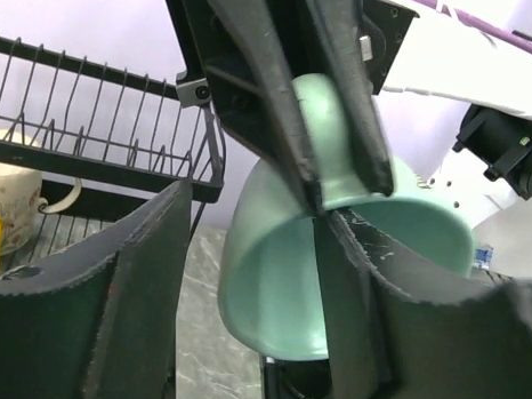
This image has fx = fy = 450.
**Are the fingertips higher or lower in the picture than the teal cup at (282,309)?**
Higher.

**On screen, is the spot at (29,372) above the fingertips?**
No.

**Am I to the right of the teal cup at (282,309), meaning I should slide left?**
No.

